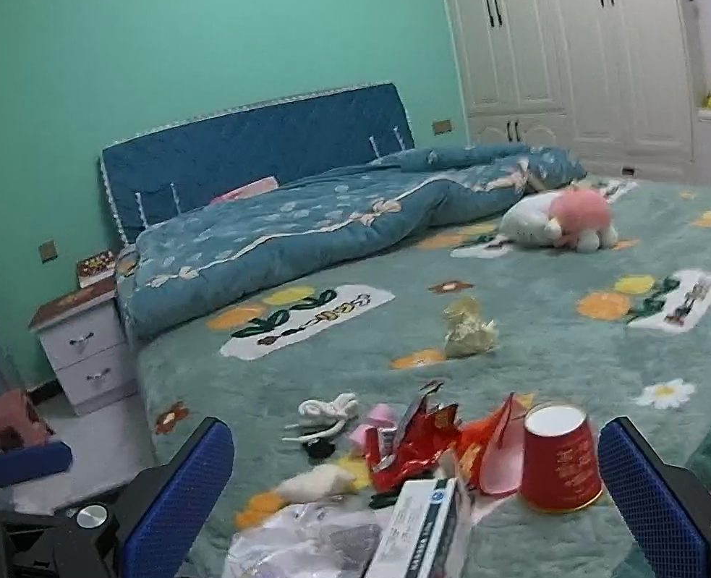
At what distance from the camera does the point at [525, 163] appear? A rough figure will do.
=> Roughly 1.3m.
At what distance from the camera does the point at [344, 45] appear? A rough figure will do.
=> Roughly 2.3m.
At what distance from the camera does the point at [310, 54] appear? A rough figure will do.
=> Roughly 2.3m.
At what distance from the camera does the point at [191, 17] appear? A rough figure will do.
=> Roughly 1.9m.
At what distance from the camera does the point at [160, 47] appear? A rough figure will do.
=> Roughly 1.9m.
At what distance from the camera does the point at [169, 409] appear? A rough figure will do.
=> Roughly 0.7m.
